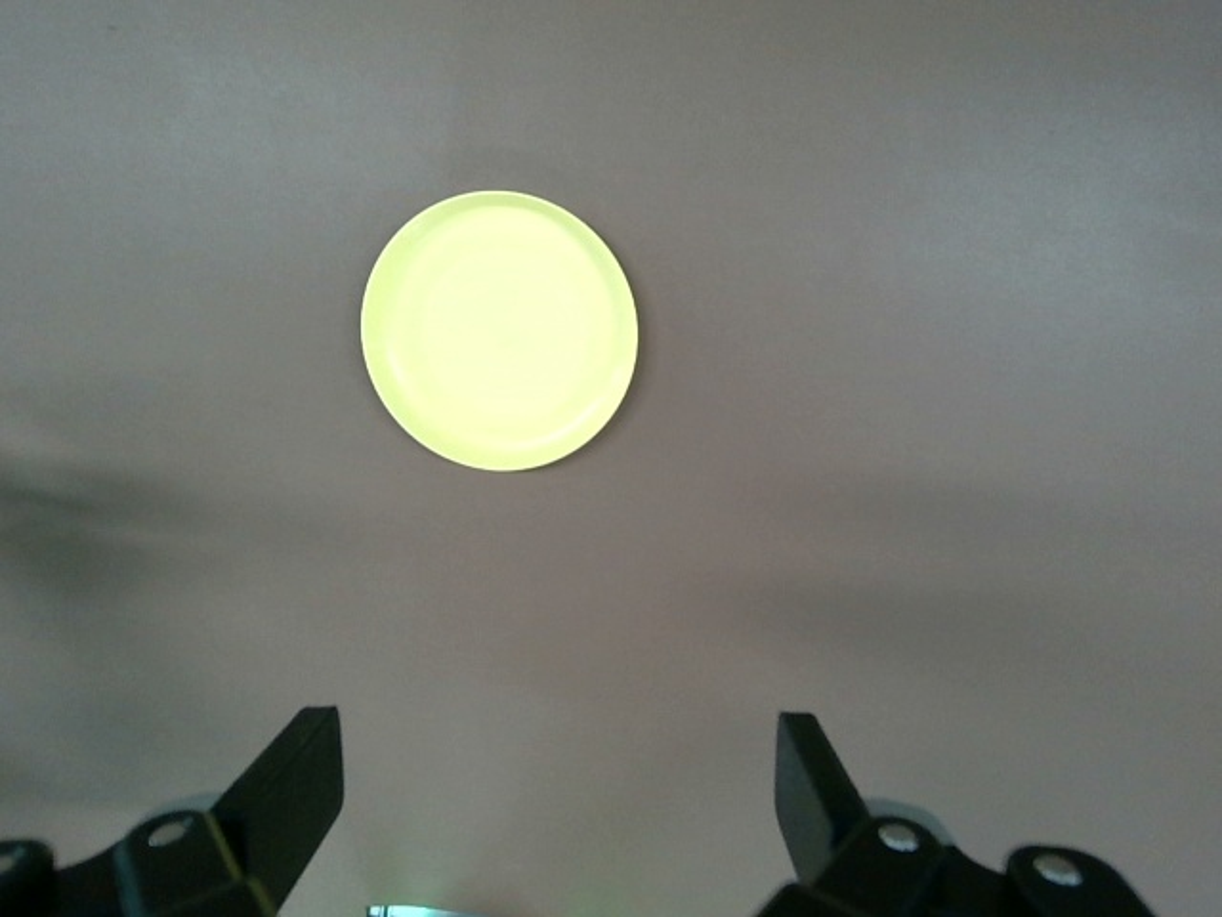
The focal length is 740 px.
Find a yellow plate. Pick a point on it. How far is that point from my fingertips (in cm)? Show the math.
Where the fingertips would meet: at (567, 730), depth ≈ 16.4 cm
Yellow plate: at (499, 314), depth ≈ 50.5 cm
Ahead = object depth − fingertip depth = 50.5 − 16.4 = 34.1 cm
Right of the fingertips ≈ -6.9 cm
Down from the fingertips ≈ -16.0 cm
Straight-line distance = √(ahead² + right² + down²) = √(34.1² + (-6.9)² + (-16.0)²) = 38.3 cm
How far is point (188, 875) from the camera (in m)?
0.097
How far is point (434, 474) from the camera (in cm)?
53.6
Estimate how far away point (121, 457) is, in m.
0.536
